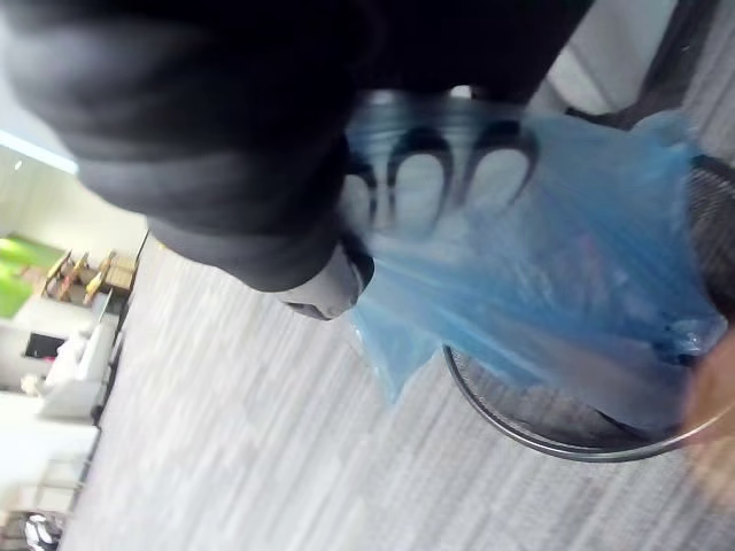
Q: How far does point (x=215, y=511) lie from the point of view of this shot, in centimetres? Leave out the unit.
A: 108.1
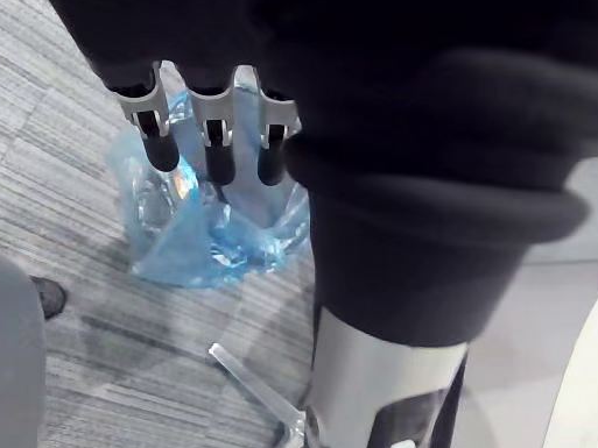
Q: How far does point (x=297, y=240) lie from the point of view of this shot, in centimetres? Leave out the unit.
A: 47.5
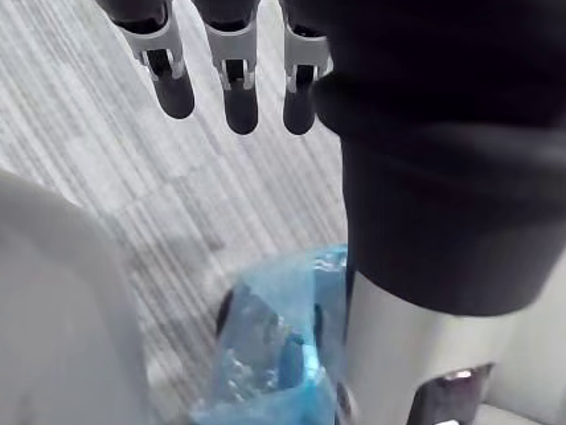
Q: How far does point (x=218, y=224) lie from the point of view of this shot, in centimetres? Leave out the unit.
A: 62.7
